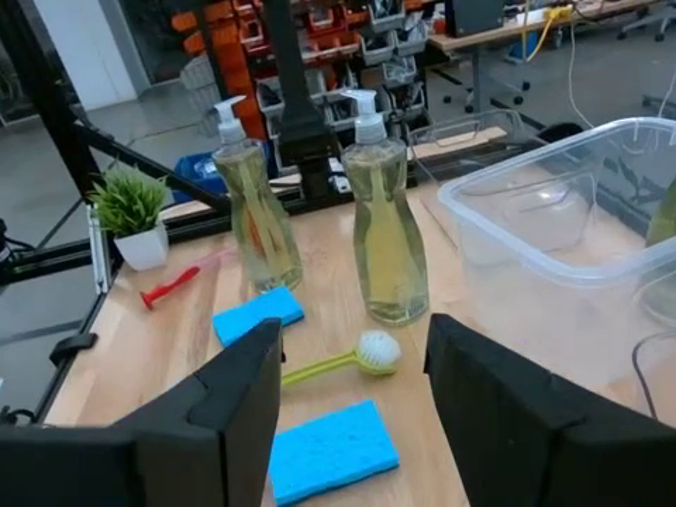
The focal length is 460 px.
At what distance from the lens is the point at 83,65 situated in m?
5.09

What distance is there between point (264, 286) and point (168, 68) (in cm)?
583.5

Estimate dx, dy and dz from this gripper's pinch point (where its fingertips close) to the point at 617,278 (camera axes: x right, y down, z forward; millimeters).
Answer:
(173, -4, 189)

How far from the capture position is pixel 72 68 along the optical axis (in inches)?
199.51

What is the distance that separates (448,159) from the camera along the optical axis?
0.82 m

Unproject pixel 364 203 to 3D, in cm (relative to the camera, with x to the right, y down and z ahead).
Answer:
(2.4, -4.9, 45.0)

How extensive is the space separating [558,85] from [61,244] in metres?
3.91

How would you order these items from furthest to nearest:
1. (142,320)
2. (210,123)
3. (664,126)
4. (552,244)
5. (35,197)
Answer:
(35,197)
(210,123)
(142,320)
(552,244)
(664,126)

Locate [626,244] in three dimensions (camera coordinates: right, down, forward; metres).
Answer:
(0.329, -0.010, 0.542)

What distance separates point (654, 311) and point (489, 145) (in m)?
0.51

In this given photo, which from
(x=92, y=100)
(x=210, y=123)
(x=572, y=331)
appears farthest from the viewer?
(x=92, y=100)

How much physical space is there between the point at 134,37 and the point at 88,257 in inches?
218.28

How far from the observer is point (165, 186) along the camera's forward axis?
71.4 centimetres

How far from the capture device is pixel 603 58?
404.2 centimetres

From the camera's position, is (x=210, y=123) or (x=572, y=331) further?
(x=210, y=123)

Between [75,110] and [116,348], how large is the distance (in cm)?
37.2

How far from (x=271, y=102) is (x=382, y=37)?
0.70m

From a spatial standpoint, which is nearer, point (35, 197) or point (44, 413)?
point (44, 413)

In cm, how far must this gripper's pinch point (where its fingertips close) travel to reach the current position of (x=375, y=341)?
34.4

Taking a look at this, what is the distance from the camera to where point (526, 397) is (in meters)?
0.07

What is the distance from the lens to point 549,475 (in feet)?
0.20

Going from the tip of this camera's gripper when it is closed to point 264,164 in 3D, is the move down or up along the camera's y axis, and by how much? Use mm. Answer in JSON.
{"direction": "up", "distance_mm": 126}

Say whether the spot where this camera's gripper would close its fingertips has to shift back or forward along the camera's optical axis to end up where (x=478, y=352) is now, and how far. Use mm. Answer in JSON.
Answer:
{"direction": "back", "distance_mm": 25}

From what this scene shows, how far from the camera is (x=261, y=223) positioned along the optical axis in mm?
561

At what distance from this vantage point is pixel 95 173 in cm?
69.9

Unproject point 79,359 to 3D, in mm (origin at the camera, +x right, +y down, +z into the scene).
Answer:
(-334, 137, 560)

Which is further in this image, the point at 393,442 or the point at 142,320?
the point at 142,320
